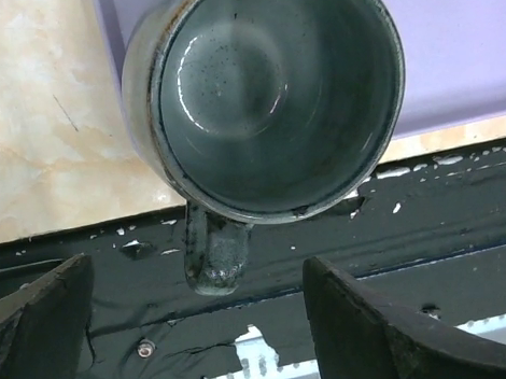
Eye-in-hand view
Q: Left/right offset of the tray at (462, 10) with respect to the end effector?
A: right 13.0 cm
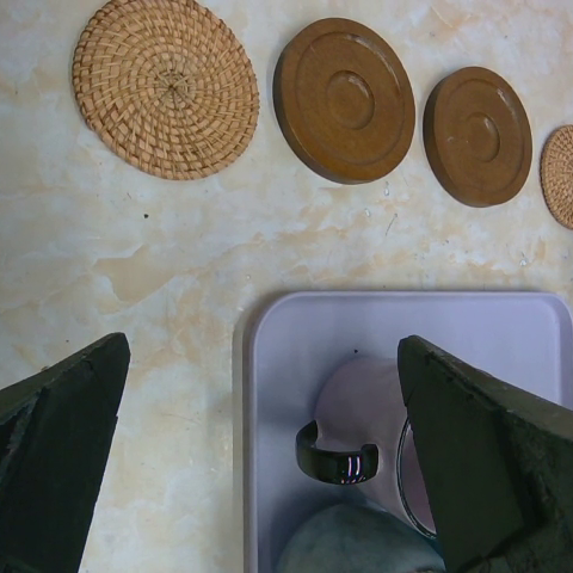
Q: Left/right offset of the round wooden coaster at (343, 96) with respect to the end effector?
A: right 5.2 cm
